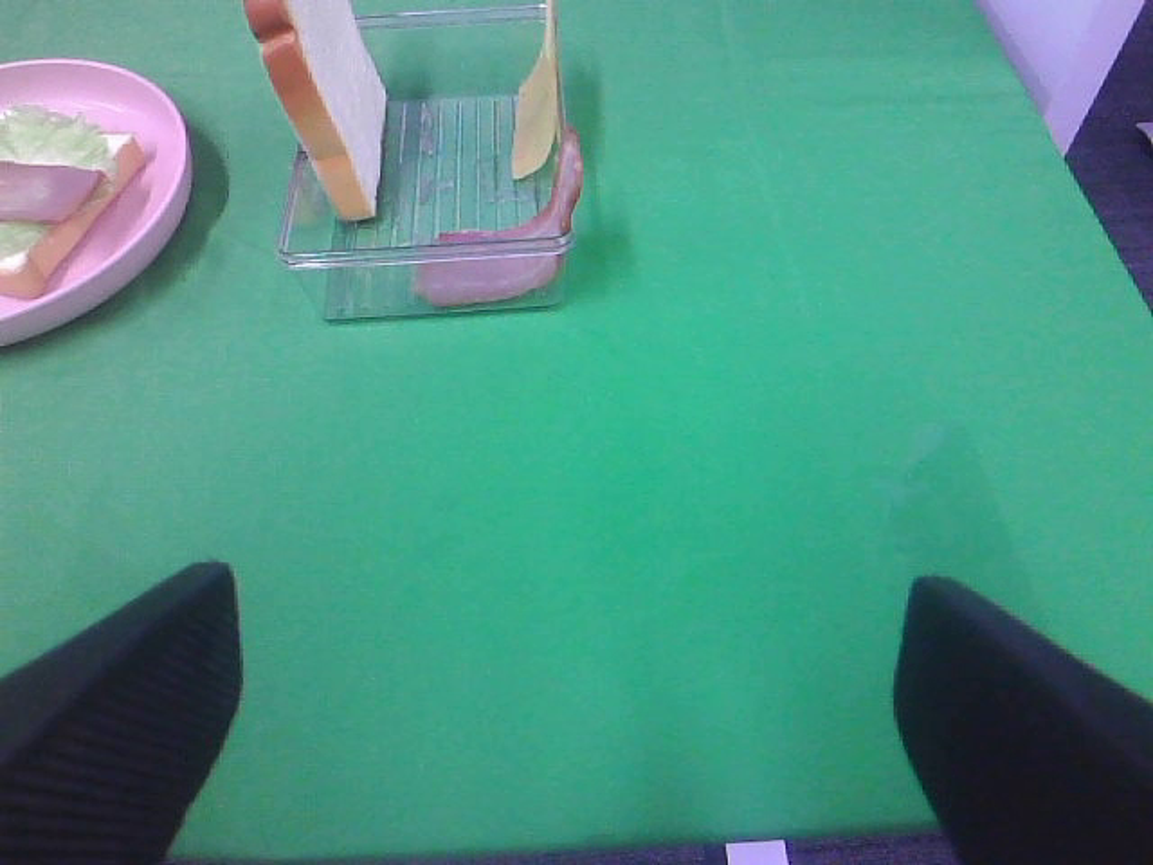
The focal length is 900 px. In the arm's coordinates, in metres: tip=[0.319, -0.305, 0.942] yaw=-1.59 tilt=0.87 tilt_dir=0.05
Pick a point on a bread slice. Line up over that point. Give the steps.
Bread slice: at (321, 71)
Where the gripper would land: (615, 797)
Offset right in the image: about -0.127 m
Offset up in the image: about 0.307 m
Image right, in the arm's axes = (cos(yaw), sin(yaw)) = (cos(-1.59), sin(-1.59)) = (-0.019, -1.000)
Image up, in the arm's axes = (-sin(yaw), cos(yaw)) = (1.000, -0.019)
Move = offset right * image right + offset up * image up = -0.127 * (-0.019, -1.000) + 0.307 * (1.000, -0.019) = (0.309, 0.121) m
Target = tip + move = (0.319, -0.305) + (0.309, 0.121) = (0.628, -0.184) m
Length of the move = sqrt(0.309^2 + 0.121^2) = 0.332 m
Lined up before moving (within 0.02 m)? 0.332 >= 0.02, so no
